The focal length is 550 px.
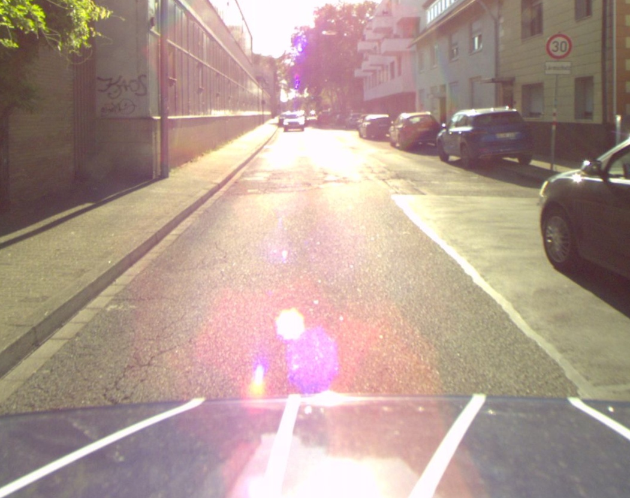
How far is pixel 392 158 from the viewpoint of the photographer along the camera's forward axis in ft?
51.5

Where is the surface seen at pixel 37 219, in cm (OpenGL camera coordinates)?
(-400, 43, -781)

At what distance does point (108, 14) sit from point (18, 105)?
4567 millimetres

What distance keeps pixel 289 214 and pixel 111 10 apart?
5.98 meters

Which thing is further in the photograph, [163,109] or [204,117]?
[204,117]

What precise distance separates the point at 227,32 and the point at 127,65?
16.6 metres

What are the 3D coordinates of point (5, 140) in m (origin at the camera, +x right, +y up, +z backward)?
(-4.54, 1.57, -7.69)

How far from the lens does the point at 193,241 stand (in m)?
7.49

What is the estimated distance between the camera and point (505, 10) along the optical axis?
63.6 ft

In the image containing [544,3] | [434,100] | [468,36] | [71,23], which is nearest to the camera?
[71,23]

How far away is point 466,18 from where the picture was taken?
80.0ft

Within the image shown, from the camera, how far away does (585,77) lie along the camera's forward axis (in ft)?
48.6

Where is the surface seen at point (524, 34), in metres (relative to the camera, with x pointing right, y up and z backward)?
(7.22, 7.32, -17.91)

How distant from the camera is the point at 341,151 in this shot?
18.3m

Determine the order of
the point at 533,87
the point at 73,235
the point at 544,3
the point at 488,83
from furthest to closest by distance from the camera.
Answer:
the point at 488,83 → the point at 533,87 → the point at 544,3 → the point at 73,235

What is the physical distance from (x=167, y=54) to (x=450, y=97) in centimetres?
2088

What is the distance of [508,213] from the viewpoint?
757 centimetres

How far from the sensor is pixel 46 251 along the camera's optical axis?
6.31 meters

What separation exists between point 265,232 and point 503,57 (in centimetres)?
1617

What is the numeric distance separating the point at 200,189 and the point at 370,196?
160 inches

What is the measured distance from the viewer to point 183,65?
14654mm

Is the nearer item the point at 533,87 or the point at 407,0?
the point at 533,87

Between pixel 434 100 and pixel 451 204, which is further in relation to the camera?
pixel 434 100
